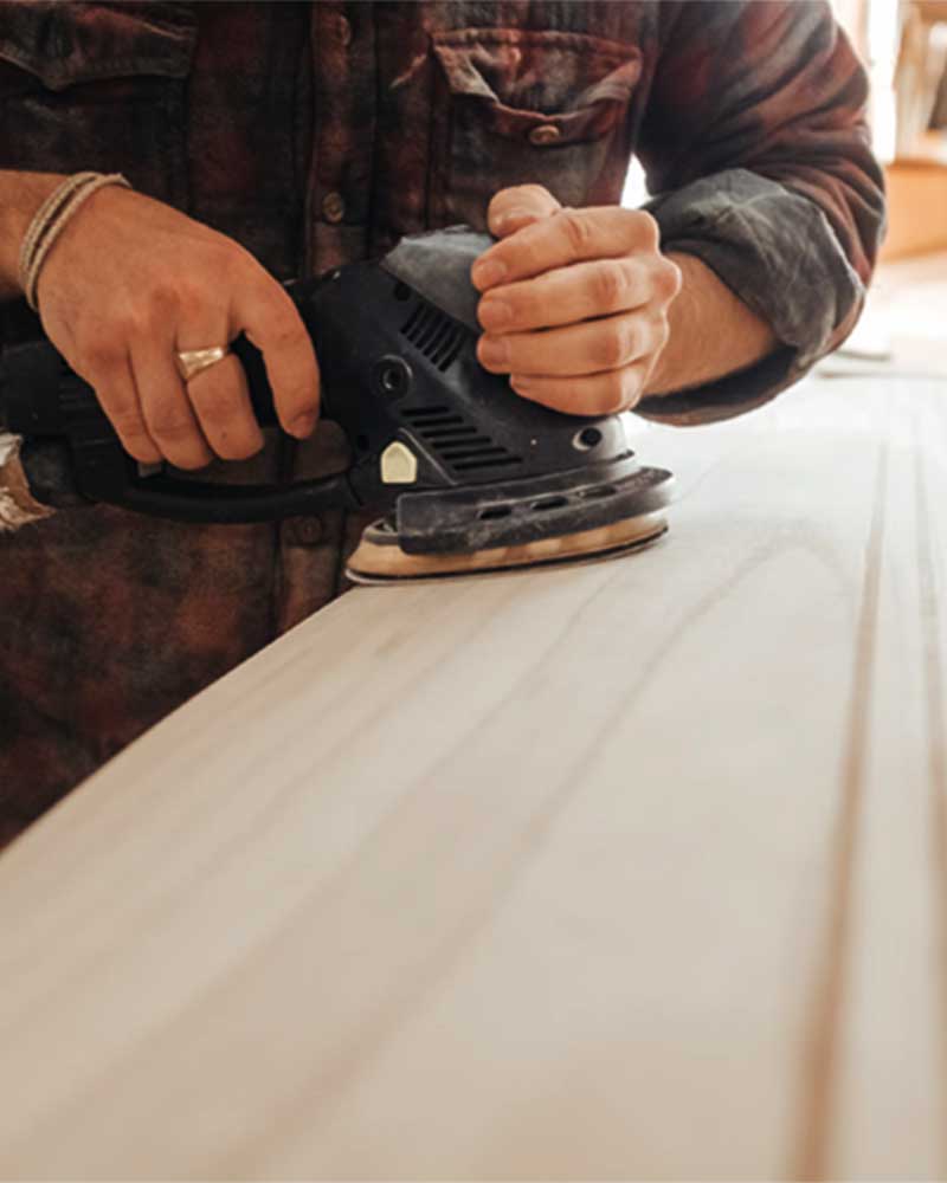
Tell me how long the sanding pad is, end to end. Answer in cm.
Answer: 14.5 centimetres
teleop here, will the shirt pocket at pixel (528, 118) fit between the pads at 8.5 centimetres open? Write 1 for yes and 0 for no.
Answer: 0
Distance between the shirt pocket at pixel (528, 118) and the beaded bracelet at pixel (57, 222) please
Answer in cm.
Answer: 30.5 centimetres
